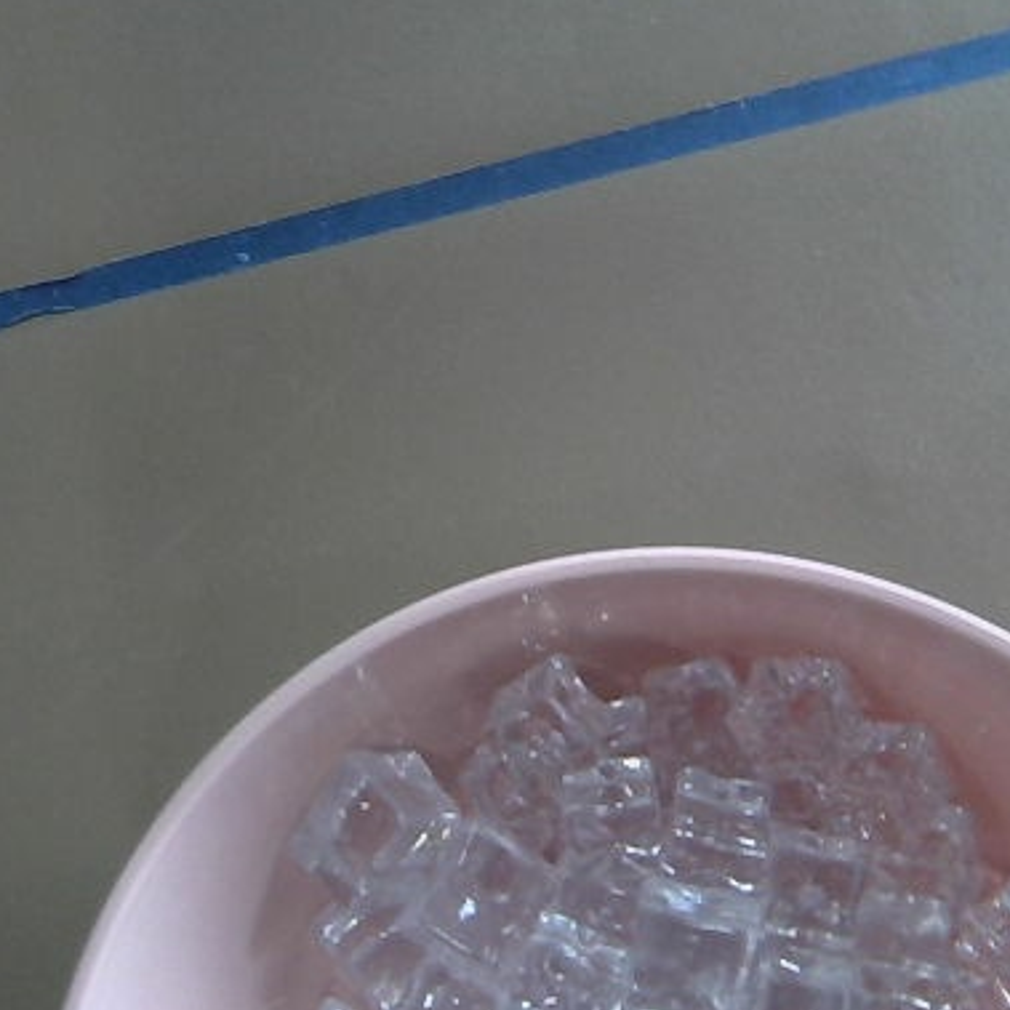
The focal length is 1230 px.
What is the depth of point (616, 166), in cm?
30.3
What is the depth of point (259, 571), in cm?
30.1
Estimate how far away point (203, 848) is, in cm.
20.9
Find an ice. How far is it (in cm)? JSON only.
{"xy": [382, 811], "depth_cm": 24.7}
